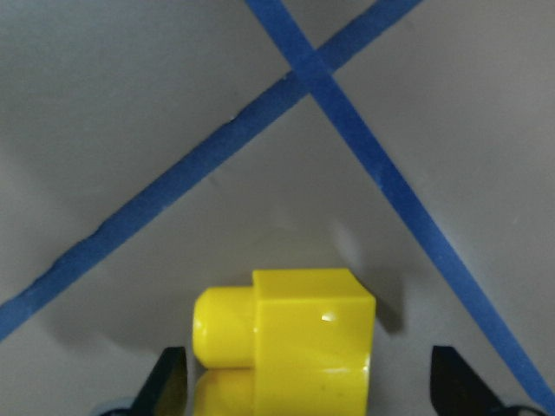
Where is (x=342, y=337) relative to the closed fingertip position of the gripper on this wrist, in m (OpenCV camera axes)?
(0.008, -0.017, -0.032)

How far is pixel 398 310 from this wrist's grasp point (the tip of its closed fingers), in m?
0.040

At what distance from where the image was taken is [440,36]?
0.490 ft

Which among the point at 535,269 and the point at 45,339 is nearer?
the point at 45,339

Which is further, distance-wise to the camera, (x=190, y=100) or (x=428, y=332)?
(x=428, y=332)

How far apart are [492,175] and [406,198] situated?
0.037m

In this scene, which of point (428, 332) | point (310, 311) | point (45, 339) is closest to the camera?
point (310, 311)

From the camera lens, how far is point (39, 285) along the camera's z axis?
143 mm

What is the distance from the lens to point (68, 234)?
142 mm

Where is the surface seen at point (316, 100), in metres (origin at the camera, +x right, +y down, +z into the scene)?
(0.013, -0.040, 0.147)

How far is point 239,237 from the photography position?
0.151 metres

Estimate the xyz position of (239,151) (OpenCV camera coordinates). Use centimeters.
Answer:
(-1.4, -2.1, 14.6)

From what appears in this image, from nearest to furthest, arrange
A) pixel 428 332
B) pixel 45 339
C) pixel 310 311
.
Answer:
1. pixel 310 311
2. pixel 45 339
3. pixel 428 332

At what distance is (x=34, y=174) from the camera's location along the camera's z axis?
0.449ft

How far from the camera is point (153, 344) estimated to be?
15.3 centimetres

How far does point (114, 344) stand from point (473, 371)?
4.91 inches

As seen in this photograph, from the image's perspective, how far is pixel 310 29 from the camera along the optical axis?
14.2cm

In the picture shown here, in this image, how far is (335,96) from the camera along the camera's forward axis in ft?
0.483

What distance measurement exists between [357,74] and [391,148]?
3.0cm

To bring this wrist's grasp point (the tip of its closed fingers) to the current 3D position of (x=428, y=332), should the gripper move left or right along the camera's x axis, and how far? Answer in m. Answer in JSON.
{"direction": "right", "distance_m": 0.051}

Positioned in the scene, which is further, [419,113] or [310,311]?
[419,113]

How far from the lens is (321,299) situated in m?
0.127

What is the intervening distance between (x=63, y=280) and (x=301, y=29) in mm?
123

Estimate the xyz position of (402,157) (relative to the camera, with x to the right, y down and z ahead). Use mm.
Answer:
(47, -20, 155)

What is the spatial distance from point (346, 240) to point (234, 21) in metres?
0.090
